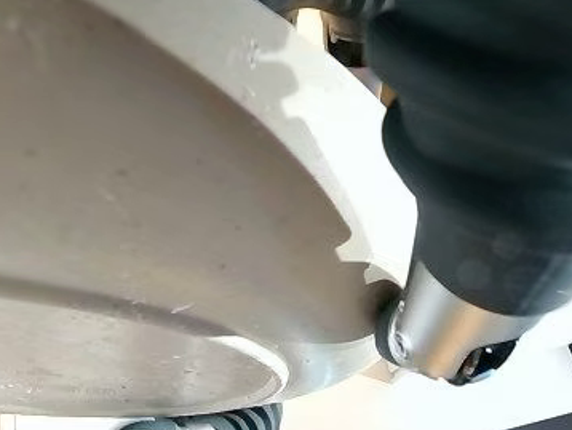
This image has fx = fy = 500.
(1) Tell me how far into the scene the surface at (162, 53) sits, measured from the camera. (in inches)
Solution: 2.5 in.
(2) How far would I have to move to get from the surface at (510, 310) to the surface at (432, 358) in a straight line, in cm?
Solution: 2.9 cm.
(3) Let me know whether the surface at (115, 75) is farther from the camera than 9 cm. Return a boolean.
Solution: False
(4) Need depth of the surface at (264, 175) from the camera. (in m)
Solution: 0.077 m.
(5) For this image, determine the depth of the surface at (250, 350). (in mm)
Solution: 112 mm.
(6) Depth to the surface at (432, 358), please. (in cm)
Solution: 10.4 cm.
